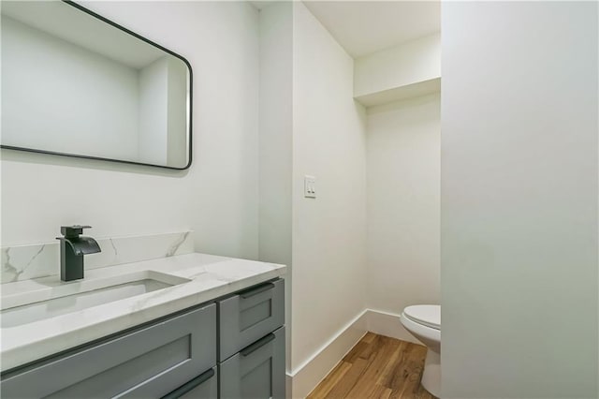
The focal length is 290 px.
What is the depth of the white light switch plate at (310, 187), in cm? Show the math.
Endpoints: (310, 175), (310, 198)
Real size ≈ 13.9 cm
Size in pixels = 198 - 175 = 23 px
Distance = focal length * real size / size in pixels = 290 * 13.9 / 23 = 175.3 cm
